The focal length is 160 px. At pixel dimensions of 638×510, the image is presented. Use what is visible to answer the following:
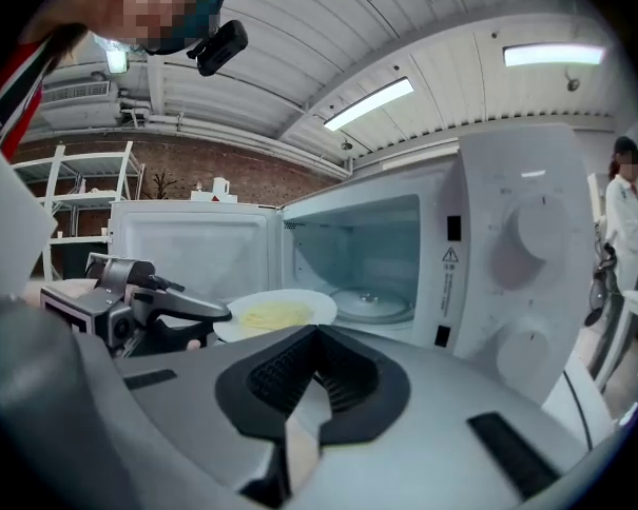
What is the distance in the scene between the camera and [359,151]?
9.024 feet

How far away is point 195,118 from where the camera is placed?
148.6cm

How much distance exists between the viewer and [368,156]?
2833 millimetres

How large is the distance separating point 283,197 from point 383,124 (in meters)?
2.05

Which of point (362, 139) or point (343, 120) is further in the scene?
point (362, 139)

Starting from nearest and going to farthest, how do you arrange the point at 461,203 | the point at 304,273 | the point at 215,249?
1. the point at 461,203
2. the point at 215,249
3. the point at 304,273

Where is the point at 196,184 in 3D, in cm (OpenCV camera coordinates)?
(-167.5, -93.8, 172.3)

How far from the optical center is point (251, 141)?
188.2 cm

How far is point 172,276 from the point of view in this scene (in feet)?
0.73

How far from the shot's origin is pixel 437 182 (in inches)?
4.19

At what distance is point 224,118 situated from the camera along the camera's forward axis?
65.08 inches

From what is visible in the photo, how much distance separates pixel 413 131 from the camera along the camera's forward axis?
194.7 cm

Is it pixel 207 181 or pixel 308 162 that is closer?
pixel 207 181

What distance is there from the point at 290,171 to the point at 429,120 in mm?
2483

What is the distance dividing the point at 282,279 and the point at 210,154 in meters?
2.55

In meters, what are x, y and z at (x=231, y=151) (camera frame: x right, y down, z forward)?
(-1.345, -1.574, 1.953)

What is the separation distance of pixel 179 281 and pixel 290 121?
2.56m

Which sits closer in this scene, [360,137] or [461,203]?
[461,203]

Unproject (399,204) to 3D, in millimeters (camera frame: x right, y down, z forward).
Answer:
(91, -56, 163)

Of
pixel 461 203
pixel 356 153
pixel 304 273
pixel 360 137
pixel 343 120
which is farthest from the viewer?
pixel 356 153

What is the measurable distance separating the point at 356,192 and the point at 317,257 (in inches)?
10.27

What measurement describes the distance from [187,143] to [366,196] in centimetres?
276.0

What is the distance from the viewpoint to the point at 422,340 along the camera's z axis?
0.12 m
